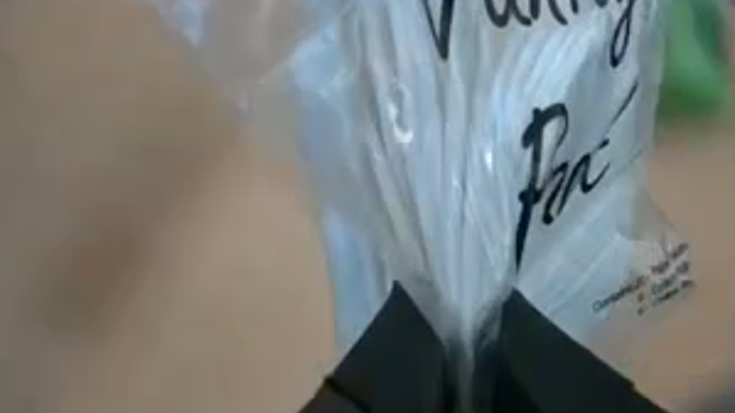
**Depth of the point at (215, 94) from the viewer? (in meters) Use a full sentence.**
The distance between the lens and the point at (215, 94) is 0.234 m.

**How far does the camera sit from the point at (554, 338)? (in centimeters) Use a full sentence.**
Along the camera's viewing axis, the point at (554, 338) is 8.8 cm out.

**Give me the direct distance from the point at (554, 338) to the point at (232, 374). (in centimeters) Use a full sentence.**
Taking depth into account, the point at (554, 338) and the point at (232, 374) are 13.7 cm apart.

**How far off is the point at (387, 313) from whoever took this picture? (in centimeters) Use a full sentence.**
The point at (387, 313) lies at roughly 9.8 cm from the camera.

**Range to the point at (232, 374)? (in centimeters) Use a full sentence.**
From the lens, the point at (232, 374) is about 20.9 cm away.

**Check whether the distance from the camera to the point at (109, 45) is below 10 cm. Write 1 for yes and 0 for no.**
0

